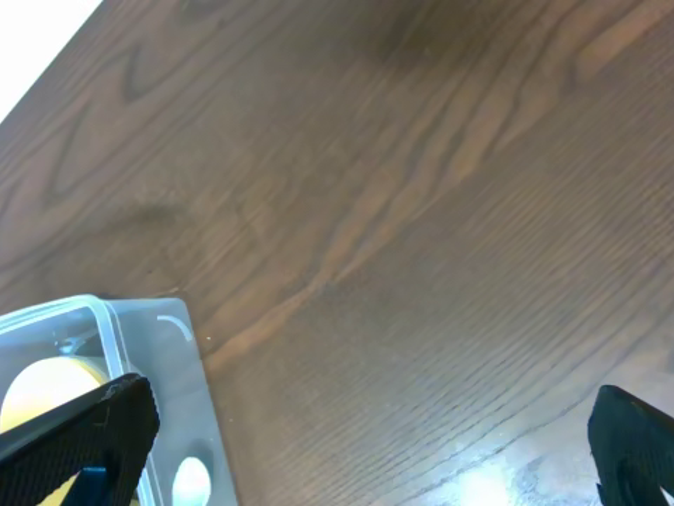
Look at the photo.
How much space is there between your fingertips and the container near (132, 335), in cm? Answer: about 27.2 centimetres
